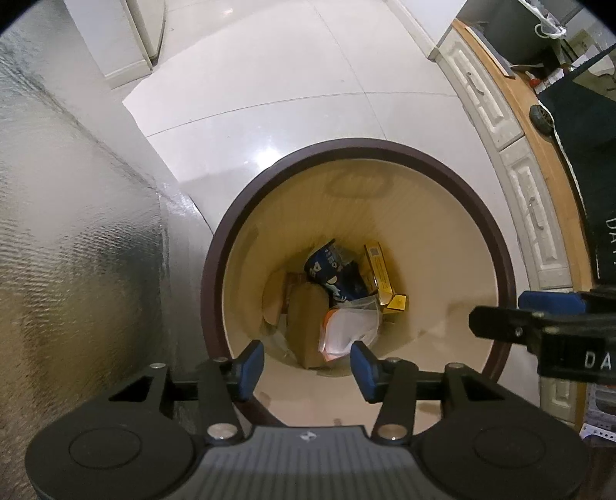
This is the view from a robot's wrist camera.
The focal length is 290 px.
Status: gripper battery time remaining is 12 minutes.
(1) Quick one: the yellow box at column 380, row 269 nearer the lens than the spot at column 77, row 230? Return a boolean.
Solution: False
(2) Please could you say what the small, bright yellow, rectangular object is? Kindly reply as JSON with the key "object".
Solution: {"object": "small yellow box"}
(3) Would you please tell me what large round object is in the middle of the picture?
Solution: It is a round bin with a dark brown rim and a cream interior.
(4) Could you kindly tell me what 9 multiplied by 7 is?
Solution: It is 63
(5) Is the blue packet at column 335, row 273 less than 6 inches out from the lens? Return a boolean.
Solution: False
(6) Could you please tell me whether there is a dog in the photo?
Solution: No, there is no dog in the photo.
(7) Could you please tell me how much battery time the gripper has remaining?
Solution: 12 minutes
